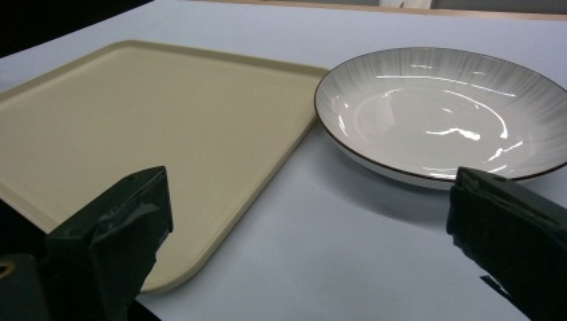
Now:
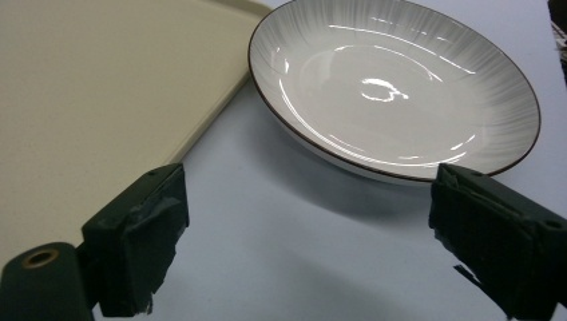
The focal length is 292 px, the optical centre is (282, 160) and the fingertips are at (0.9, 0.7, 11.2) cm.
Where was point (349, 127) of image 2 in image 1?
[402, 151]
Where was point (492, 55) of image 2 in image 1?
[535, 81]
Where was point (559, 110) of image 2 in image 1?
out of view
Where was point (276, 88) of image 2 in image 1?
[337, 127]
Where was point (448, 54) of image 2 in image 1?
[492, 85]
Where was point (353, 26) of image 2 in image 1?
[399, 74]
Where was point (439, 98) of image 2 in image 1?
[485, 122]
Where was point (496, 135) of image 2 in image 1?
[545, 148]
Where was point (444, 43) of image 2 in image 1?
[486, 77]
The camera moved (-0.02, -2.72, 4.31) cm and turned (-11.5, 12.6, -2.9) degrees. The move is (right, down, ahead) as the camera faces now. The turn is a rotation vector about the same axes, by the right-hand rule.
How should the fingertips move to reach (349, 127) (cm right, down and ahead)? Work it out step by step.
Match in image 1: (402, 151)
Lens distortion: small
With the camera's turn undone = (402, 151) rotated by (11.5, -12.6, 2.9) degrees = (336, 98)
Disparity in y = 98 - 127 = -29 px
Pixels from centre = 98 - 160 = -62 px
Depth = (focal length · move down - pixels from centre · move ahead) / disparity = (292 · (-2.72) - (-62) · 4.31) / (-29) = (-794.24 - (-267.22)) / (-29) = -527.02 / (-29) = 18.2 cm
Right of the camera = (x - centre x) · depth / focal length = (349 - 282) · 18.2 / 292 = 4.2 cm
Down from the camera = (y - centre y) · depth / focal length = (127 - 160) · 18.2 / 292 = -2.1 cm
Offset = (right, down, depth) - fingertips = (4.2, -2.1, 18.2) - (0.9, 0.7, 11.2) = (3.3, -2.8, 7.0) cm
Is that point where the fingertips would close? no
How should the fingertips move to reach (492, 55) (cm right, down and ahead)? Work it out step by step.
Match in image 1: (535, 81)
Lens distortion: small
With the camera's turn undone = (535, 81) rotated by (11.5, -12.6, 2.9) degrees = (456, 42)
Disparity in x = 456 - 492 = -36 px
Pixels from centre = 456 - 282 = 174 px
Depth = (focal length · move right - pixels from centre · move ahead) / disparity = (292 · (-0.02) - 174 · 4.31) / (-36) = (-5.84 - 749.94) / (-36) = -755.78 / (-36) = 21.0 cm
Right of the camera ≈ 15.3 cm
Down from the camera ≈ -7.6 cm
Offset = (right, down, depth) - fingertips = (15.3, -7.6, 21.0) - (0.9, 0.7, 11.2) = (14.4, -8.3, 9.8) cm
Is that point where the fingertips would close? no
